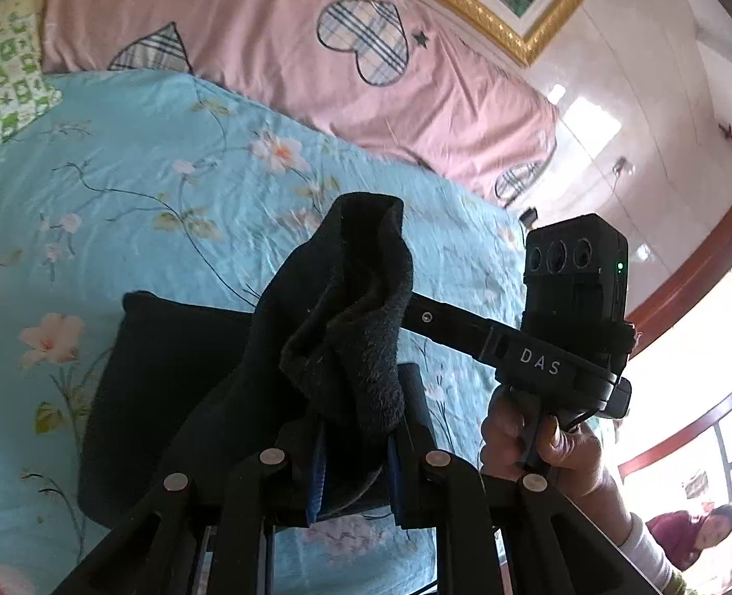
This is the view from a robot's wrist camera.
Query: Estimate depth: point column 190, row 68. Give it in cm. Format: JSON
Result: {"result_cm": 39.2}
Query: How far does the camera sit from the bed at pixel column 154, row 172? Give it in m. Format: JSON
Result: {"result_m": 0.319}
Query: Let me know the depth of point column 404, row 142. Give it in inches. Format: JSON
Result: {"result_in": 24.6}
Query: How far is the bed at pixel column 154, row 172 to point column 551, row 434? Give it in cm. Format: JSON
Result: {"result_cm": 46.8}
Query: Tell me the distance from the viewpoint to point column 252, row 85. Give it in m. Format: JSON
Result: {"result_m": 0.460}
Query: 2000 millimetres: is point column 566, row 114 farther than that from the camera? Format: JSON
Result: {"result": false}
